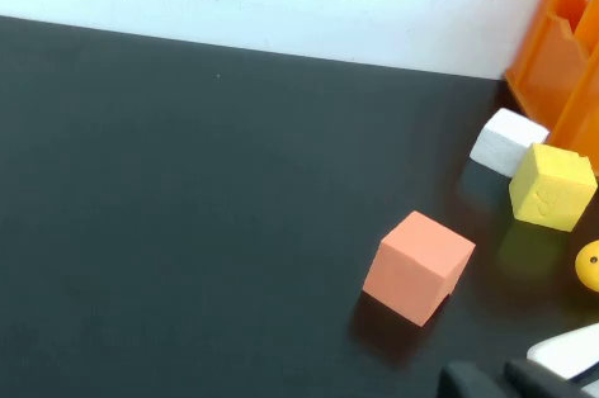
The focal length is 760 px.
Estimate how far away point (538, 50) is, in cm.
57.8
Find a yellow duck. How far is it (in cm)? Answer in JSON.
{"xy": [592, 259], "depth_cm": 42.9}
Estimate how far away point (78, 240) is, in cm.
40.8
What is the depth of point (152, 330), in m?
0.368
